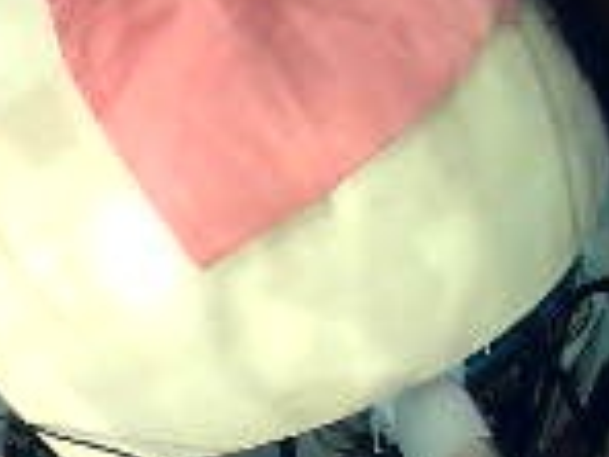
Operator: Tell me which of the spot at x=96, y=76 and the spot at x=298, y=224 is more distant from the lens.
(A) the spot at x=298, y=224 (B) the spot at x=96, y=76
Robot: A
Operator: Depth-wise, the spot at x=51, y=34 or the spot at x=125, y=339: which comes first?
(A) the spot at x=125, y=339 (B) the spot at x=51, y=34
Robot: B
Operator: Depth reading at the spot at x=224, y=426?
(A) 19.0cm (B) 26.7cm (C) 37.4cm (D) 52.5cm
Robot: B
